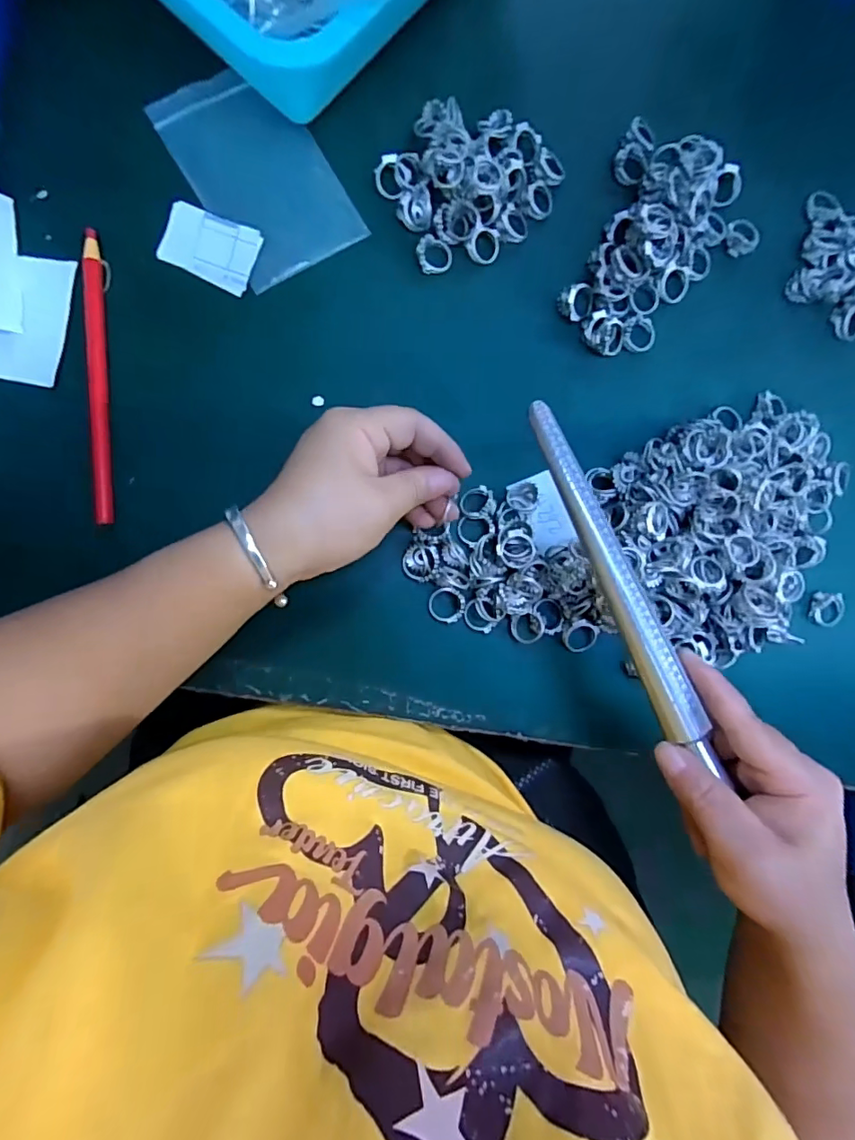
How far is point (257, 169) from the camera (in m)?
0.31
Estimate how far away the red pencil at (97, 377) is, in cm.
30.1
